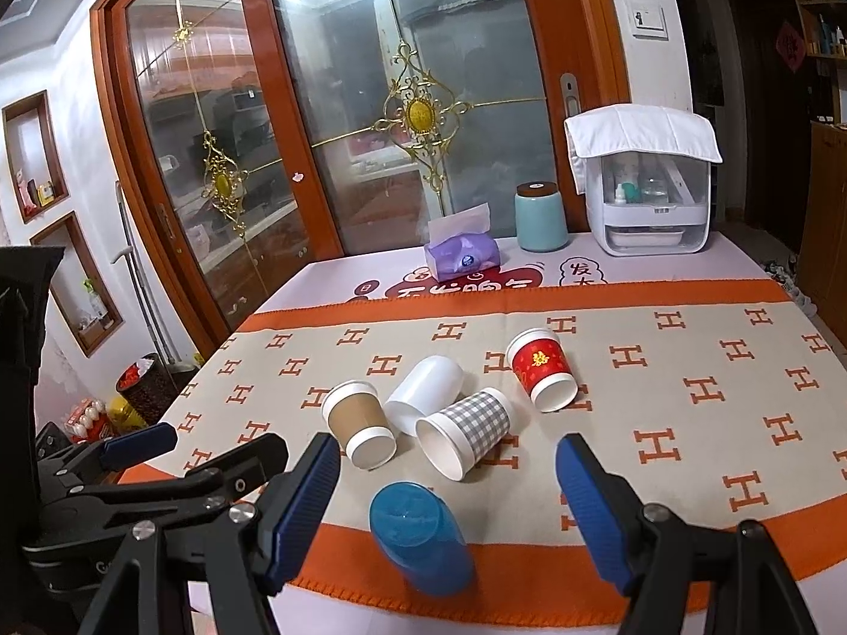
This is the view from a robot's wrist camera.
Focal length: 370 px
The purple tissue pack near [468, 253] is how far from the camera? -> 70.4 cm
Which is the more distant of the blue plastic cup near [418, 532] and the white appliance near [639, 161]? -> The white appliance
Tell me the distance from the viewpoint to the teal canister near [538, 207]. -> 69.1 cm
